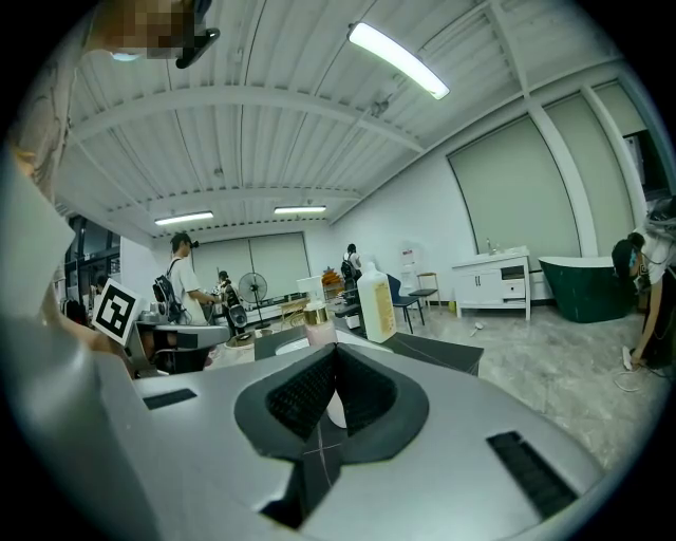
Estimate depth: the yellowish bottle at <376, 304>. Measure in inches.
19.3 inches

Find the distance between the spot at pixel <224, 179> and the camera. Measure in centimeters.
220.0 centimeters

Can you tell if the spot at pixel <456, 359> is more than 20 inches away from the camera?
nope

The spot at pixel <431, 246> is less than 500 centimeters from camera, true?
yep

